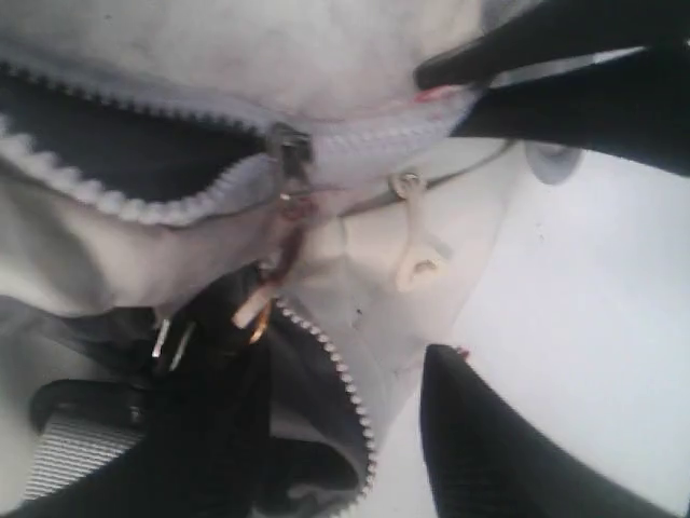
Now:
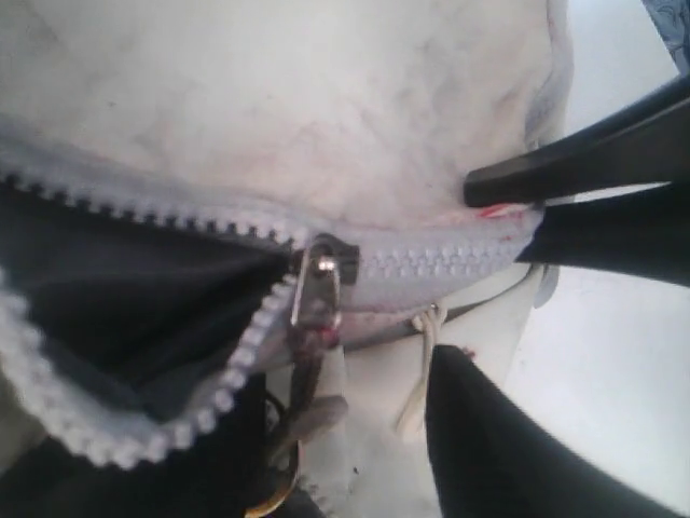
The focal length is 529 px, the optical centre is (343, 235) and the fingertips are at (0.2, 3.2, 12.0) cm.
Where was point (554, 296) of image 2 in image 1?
[577, 171]
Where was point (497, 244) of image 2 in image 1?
[427, 123]
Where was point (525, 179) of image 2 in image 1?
[459, 63]
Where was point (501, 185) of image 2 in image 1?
[440, 70]
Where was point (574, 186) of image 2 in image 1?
[498, 65]
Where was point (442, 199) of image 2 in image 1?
[399, 85]
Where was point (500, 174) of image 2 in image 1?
[441, 60]
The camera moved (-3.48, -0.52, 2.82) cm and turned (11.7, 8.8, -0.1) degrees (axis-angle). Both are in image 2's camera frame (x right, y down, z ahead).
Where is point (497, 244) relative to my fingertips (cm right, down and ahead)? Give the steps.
Same point in image 1: (427, 123)
Lens distortion: small
With the camera's turn undone = (427, 123) rotated by (-11.7, -8.8, 0.1) degrees = (344, 234)
Disparity in x = 344 − 497 = -153 px
Pixels from centre = 344 − 343 = 1 px
Depth = (focal length × move right − pixels from centre × move ahead) ÷ disparity = (529 × (-3.48) − 1 × 2.82) ÷ (-153) = (-1840.92 − 2.82) ÷ (-153) = -1843.74 ÷ (-153) = 12.1 cm
Right of the camera = (x − centre x) × depth ÷ focal length = (497 − 343) × 12.1 ÷ 529 = 3.5 cm
Down from the camera = (y − centre y) × depth ÷ focal length = (244 − 235) × 12.1 ÷ 529 = 0.2 cm
From the fingertips = (right, down, depth) − fingertips = (3.5, 0.2, 12.1) − (0.2, 3.2, 12.0) = (3.3, -3.0, 0.1) cm
Between the fingers? no
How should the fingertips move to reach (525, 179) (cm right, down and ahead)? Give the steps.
Same point in image 1: (459, 63)
Lens distortion: small
With the camera's turn undone = (459, 63) rotated by (-11.7, -8.8, 0.1) degrees = (373, 179)
Disparity in x = 373 − 525 = -152 px
Pixels from centre = 373 − 343 = 30 px
Depth = (focal length × move right − pixels from centre × move ahead) ÷ disparity = (529 × (-3.48) − 30 × 2.82) ÷ (-152) = (-1840.92 − 84.6) ÷ (-152) = -1925.52 ÷ (-152) = 12.7 cm
Right of the camera = (x − centre x) × depth ÷ focal length = (525 − 343) × 12.7 ÷ 529 = 4.4 cm
Down from the camera = (y − centre y) × depth ÷ focal length = (179 − 235) × 12.7 ÷ 529 = -1.3 cm
From the fingertips = (right, down, depth) − fingertips = (4.4, -1.3, 12.7) − (0.2, 3.2, 12.0) = (4.2, -4.5, 0.7) cm
Between the fingers? no
